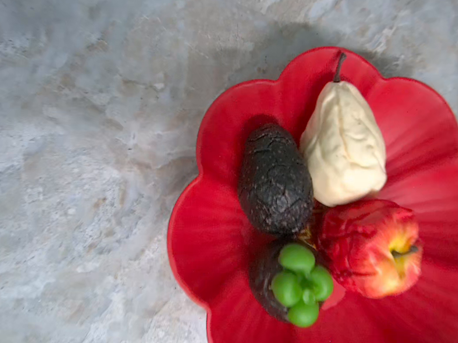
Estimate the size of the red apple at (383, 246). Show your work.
Real size ≈ 6.4 cm
Edge pixels: (328, 259), (418, 238)
Size in pixels = √((418 - 328)² + (259 - 238)²) = 92 px
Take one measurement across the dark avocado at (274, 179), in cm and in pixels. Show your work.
Real size ≈ 5.3 cm
Edge pixels: (239, 179), (311, 179)
Size in pixels = 311 - 239 = 72 px
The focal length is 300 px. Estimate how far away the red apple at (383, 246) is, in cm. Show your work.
Distance = focal length × real size / size in pixels = 300 × 6.4 / 92 = 20.9 cm
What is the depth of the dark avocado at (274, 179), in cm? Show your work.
Distance = focal length × real size / size in pixels = 300 × 5.3 / 72 = 22.1 cm
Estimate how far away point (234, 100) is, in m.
0.22
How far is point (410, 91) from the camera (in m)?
0.24
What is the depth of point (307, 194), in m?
0.22
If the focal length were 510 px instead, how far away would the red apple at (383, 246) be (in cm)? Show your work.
Distance = focal length × real size / size in pixels = 510 × 6.4 / 92 = 35.5 cm
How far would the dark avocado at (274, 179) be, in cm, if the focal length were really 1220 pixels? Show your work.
Distance = focal length × real size / size in pixels = 1220 × 5.3 / 72 = 89.8 cm
